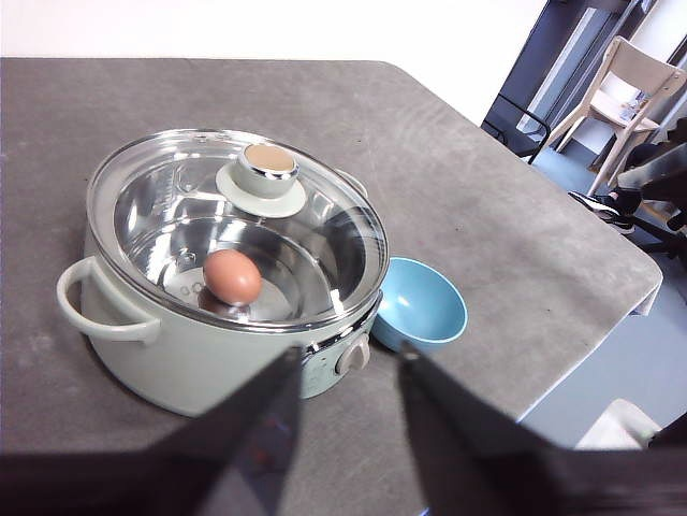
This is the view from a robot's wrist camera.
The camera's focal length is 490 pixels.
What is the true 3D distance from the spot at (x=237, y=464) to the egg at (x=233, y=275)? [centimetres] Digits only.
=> 35.2
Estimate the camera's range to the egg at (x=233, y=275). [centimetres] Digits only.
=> 42.2
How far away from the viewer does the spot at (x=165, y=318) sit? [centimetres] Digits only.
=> 31.5
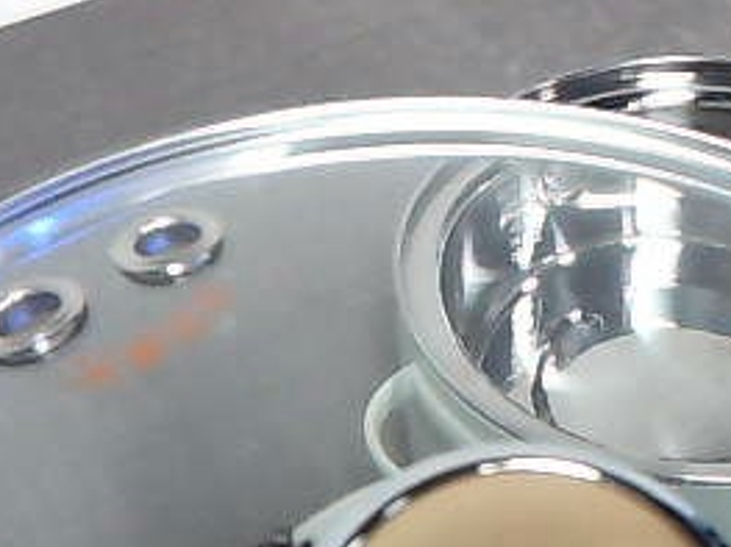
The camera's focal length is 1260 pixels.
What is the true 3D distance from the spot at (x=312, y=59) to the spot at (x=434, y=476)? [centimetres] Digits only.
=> 74.3
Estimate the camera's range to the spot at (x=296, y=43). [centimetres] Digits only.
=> 85.6
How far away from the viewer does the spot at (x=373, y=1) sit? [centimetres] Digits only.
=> 87.9
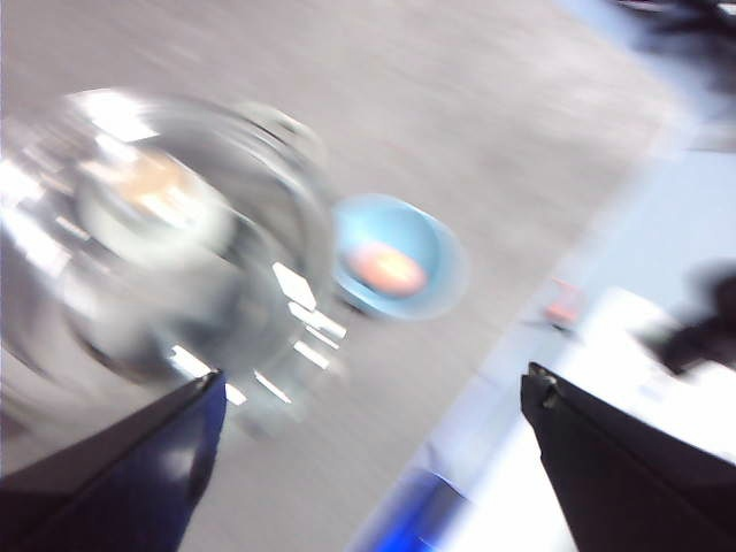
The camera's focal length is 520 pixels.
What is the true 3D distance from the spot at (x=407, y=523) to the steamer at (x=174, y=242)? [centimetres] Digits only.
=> 28.2
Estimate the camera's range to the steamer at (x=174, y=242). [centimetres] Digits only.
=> 30.0
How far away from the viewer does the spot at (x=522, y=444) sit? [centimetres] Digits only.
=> 47.0
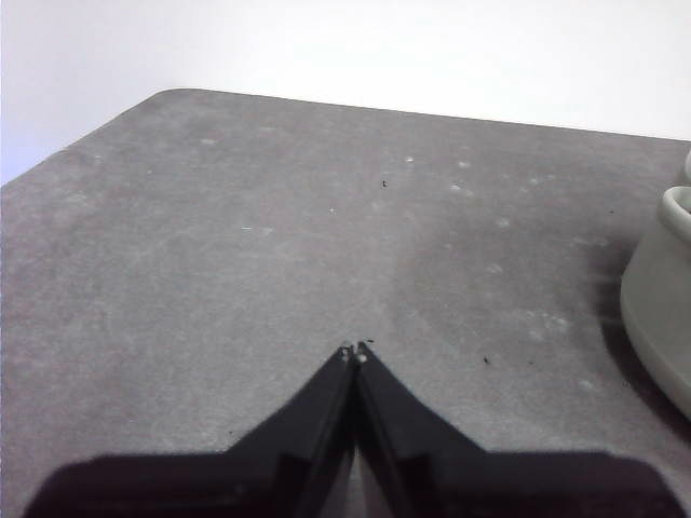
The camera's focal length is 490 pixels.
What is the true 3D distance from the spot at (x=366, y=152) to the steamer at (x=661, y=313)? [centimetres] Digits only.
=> 39.4
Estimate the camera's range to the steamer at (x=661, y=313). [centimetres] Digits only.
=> 26.7
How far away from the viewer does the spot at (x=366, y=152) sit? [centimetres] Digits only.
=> 59.4
